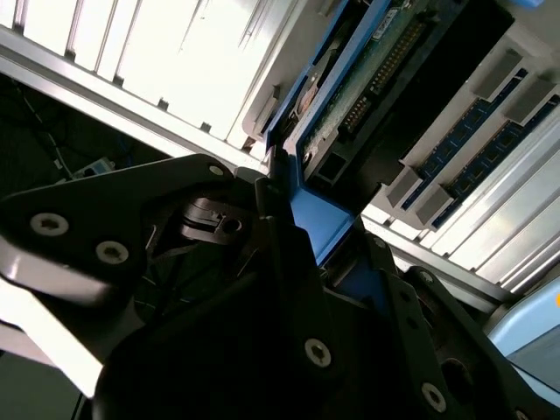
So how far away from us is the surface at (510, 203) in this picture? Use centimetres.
33.7 cm.

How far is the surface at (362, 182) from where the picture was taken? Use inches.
4.9 in.

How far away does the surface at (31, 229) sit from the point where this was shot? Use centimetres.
6.3 cm.

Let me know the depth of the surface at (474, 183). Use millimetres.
294 mm.

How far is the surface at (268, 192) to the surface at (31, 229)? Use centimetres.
6.7 cm.

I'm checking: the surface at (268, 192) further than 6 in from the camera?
No.

